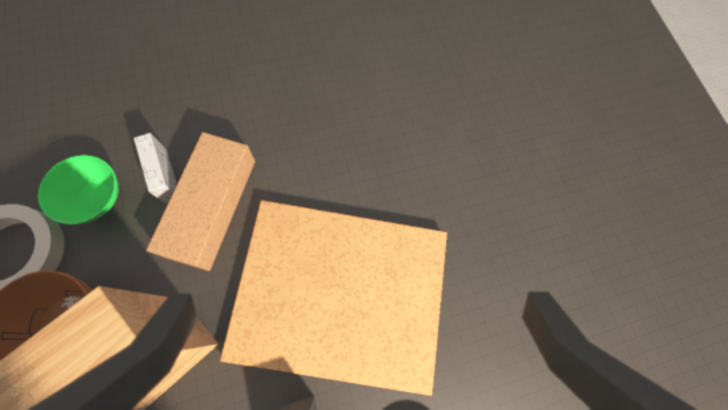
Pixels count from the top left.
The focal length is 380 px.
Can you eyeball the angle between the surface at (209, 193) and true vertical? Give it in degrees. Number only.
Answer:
90
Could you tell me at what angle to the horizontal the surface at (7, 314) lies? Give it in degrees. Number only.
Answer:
71
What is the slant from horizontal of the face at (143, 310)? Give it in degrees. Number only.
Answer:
90
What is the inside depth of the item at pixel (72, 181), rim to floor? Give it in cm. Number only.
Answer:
3.4
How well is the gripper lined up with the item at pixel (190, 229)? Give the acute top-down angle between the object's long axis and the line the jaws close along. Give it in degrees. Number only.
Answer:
74
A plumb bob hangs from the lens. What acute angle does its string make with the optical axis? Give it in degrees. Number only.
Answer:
18
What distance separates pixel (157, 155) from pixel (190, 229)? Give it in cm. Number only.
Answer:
10.9
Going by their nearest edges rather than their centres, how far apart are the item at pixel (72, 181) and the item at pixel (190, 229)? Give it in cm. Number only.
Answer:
7.1
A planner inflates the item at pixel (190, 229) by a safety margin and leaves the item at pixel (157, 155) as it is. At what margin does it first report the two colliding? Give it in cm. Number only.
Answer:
1.3
